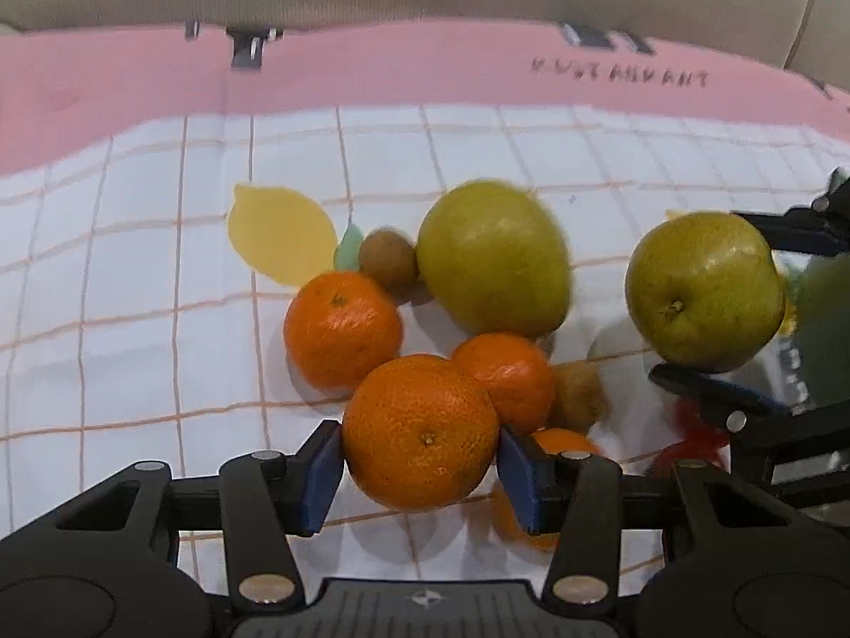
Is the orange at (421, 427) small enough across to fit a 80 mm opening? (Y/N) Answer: Y
